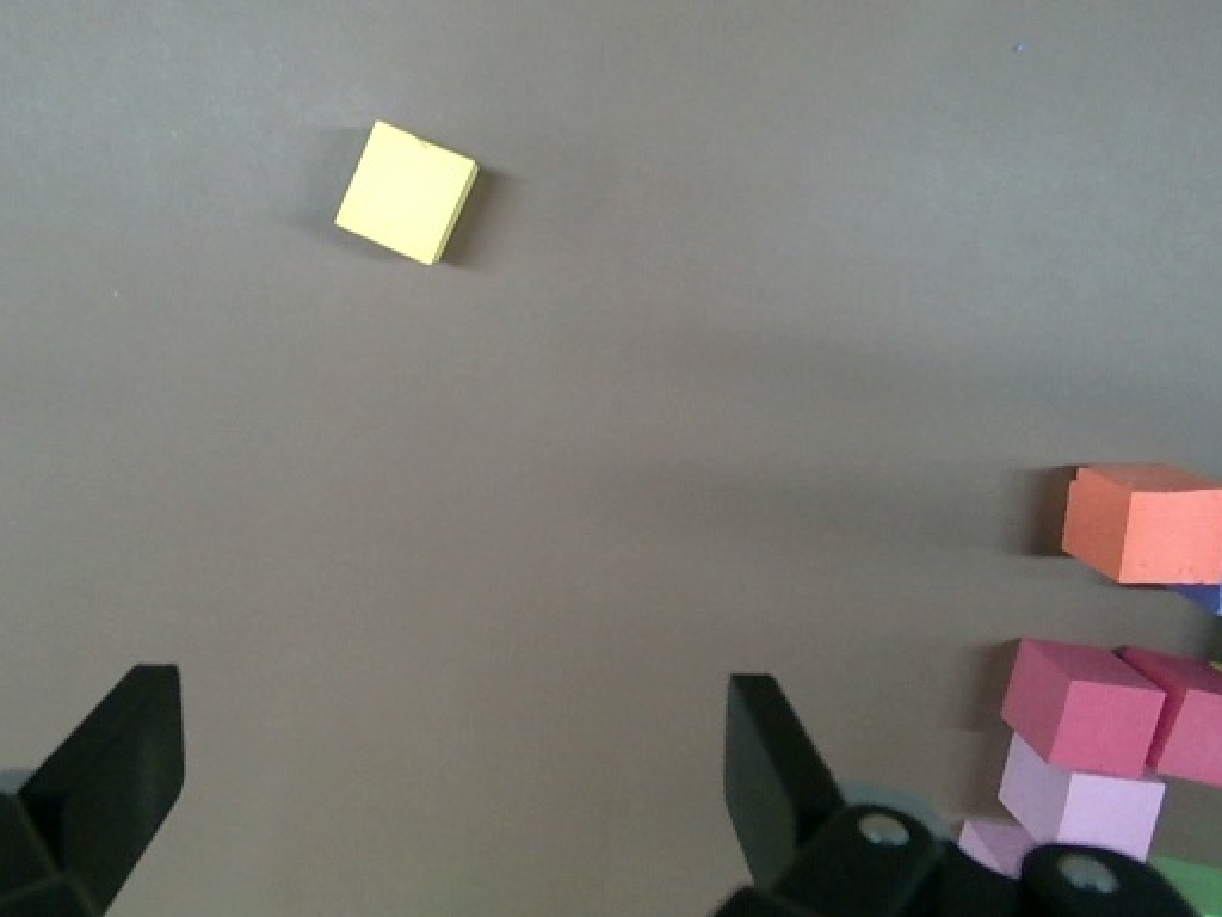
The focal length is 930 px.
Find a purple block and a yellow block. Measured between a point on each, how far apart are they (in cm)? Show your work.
Purple block: at (1065, 805), depth ≈ 57.9 cm
Yellow block: at (406, 194), depth ≈ 51.7 cm
Gap across the image ≈ 55.3 cm
Depth gap = 57.9 − 51.7 = 6.2 cm
Distance = √(gap across the image² + depth gap²) = √(55.3² + 6.2²) = 55.6 cm
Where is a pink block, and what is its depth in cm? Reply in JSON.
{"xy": [1082, 708], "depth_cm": 57.1}
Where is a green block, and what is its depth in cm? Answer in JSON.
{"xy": [1213, 894], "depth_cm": 62.6}
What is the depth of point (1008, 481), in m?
0.61
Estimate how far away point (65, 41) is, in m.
0.56
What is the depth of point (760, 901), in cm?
8.7
